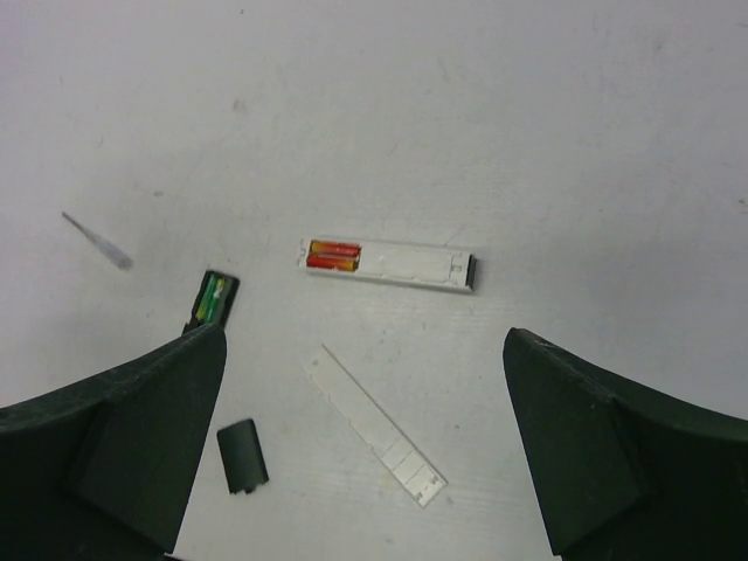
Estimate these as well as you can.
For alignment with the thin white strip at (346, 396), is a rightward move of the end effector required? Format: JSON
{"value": false}

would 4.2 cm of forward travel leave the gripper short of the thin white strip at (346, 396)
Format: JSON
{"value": true}

